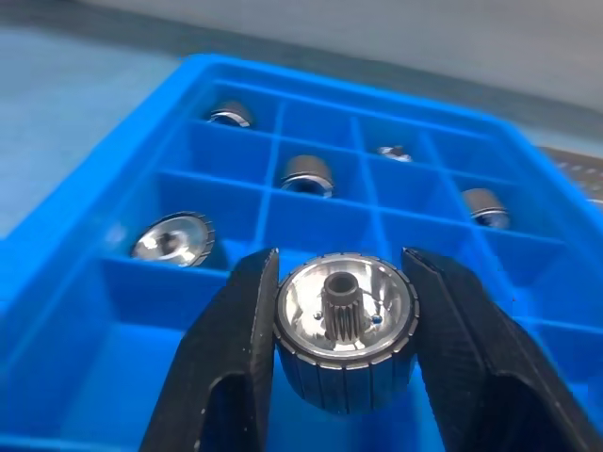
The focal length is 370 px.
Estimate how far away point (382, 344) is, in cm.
8.2
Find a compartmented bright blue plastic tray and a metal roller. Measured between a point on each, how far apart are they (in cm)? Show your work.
Compartmented bright blue plastic tray: pixel (89, 385), depth ~ 11.8 cm
Metal roller: pixel (346, 322), depth ~ 8.5 cm
Difference in the image plane ~ 8.4 cm
Depth difference = 11.8 - 8.5 = 3.3 cm
Total distance = sqrt(difference in the image plane**2 + depth difference**2) = sqrt(8.4**2 + 3.3**2) = 9.0 cm
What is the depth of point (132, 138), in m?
0.146
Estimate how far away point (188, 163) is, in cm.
21.4
